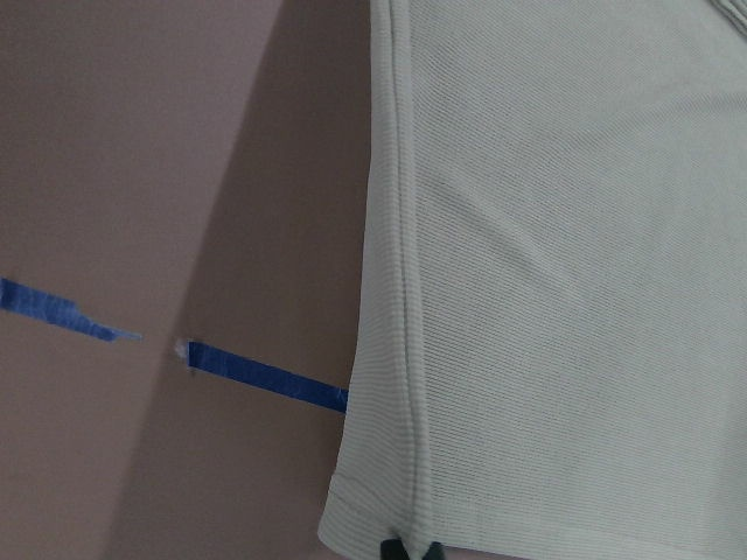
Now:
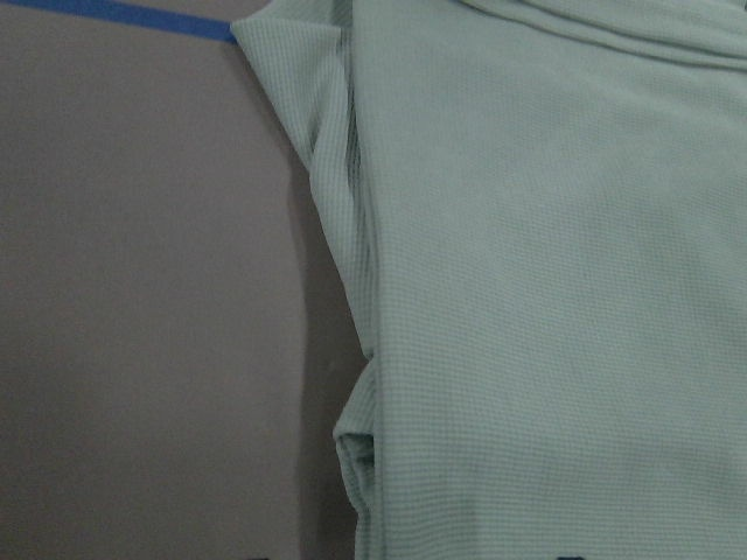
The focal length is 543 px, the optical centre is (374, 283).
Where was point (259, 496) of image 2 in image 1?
out of view
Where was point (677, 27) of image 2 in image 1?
out of view
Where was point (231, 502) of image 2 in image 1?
out of view
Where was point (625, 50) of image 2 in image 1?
out of view
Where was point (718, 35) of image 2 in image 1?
out of view
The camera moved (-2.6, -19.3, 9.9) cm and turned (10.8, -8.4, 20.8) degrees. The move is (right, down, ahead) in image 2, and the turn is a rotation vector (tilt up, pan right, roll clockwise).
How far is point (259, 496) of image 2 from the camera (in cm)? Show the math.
In image 1: out of view, so can't triangulate
Depth ≈ 17.1 cm
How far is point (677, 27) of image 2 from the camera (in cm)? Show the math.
In image 1: out of view, so can't triangulate
Depth ≈ 28.6 cm
